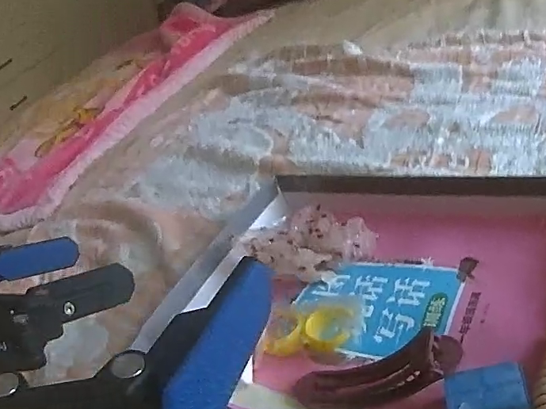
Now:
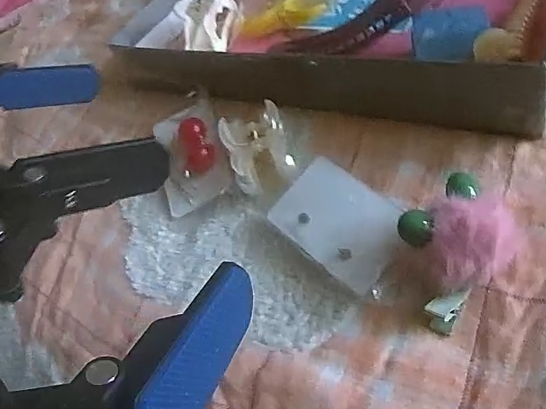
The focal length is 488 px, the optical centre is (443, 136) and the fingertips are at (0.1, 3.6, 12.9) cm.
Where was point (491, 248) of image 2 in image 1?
out of view
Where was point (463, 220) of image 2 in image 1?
out of view
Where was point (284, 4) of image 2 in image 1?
[305, 327]
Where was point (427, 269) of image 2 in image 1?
out of view
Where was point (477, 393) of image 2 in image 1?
out of view
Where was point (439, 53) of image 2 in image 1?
out of view
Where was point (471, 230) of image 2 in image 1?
out of view
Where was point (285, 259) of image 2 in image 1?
out of view
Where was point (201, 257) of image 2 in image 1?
out of view
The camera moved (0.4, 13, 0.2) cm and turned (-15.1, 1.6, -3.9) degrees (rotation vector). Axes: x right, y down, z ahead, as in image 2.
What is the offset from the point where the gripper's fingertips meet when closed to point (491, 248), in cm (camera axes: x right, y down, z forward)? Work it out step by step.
In image 1: out of view, so can't triangulate
Depth ≈ 16.9 cm
Right of the camera = (x − centre x) × depth / focal length = (491 − 443) × 16.9 / 488 = 1.7 cm
Down from the camera = (y − centre y) × depth / focal length = (248 − 136) × 16.9 / 488 = 3.9 cm
From the fingertips = (right, down, depth) − fingertips = (1.7, 3.9, 16.9) − (0.1, 3.6, 12.9) = (1.6, 0.3, 4.0) cm
Would closing now pinch that exact spot? no
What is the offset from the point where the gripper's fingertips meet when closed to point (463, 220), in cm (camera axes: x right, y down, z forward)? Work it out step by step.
In image 1: out of view, so can't triangulate
Depth ≈ 17.0 cm
Right of the camera = (x − centre x) × depth / focal length = (463 − 443) × 17.0 / 488 = 0.7 cm
Down from the camera = (y − centre y) × depth / focal length = (220 − 136) × 17.0 / 488 = 2.9 cm
From the fingertips = (right, down, depth) − fingertips = (0.7, 2.9, 17.0) − (0.1, 3.6, 12.9) = (0.6, -0.7, 4.1) cm
Would closing now pinch that exact spot? no
